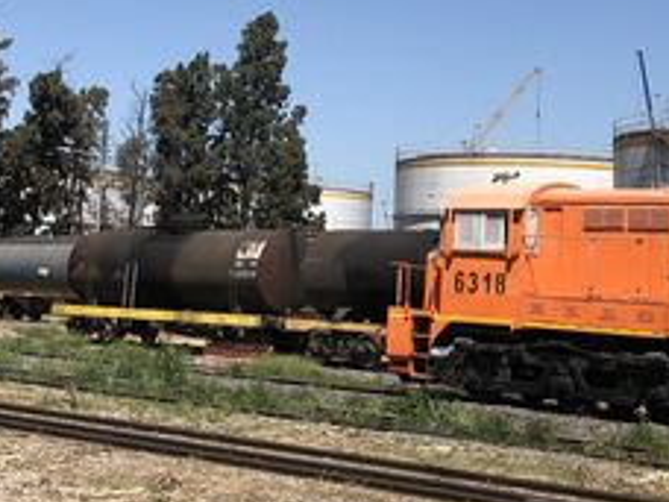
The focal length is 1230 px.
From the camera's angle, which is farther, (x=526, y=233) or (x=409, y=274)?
(x=409, y=274)

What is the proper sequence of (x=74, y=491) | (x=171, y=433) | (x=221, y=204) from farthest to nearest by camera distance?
(x=221, y=204) → (x=171, y=433) → (x=74, y=491)

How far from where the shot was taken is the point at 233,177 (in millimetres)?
61291

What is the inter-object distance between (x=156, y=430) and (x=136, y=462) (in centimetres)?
241

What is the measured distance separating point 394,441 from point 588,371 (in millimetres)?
4741

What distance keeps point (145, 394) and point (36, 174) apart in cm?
4526

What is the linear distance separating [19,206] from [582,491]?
57.5 meters

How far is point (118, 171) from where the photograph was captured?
78700 mm

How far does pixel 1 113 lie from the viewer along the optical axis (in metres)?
69.5

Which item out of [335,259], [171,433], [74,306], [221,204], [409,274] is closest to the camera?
[171,433]

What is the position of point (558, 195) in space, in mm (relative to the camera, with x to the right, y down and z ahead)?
(3928, -979, 21406)

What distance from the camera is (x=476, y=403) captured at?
22.1 m

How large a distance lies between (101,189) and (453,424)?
190 ft

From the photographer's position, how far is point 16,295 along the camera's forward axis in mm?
43729

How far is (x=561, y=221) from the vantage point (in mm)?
20879

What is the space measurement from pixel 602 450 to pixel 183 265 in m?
18.9

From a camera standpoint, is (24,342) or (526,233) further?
(24,342)

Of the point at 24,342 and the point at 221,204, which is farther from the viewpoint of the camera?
the point at 221,204

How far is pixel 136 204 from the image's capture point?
75943 millimetres

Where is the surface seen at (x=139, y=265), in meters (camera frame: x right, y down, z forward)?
(-5.47, 0.40, 34.66)

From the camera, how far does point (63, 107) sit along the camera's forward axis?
66.0 metres

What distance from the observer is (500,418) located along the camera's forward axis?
18636mm

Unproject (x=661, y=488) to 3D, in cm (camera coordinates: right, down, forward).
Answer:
(362, 262, 1365)
